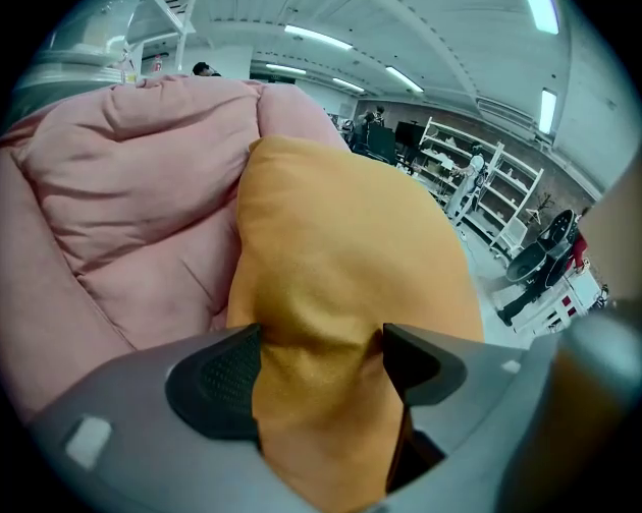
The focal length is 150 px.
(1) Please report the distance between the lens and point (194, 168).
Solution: 0.16 m.
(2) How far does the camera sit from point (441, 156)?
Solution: 2.83 m.
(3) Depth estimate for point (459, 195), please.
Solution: 2.65 m.
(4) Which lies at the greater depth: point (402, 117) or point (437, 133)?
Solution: Point (402, 117).
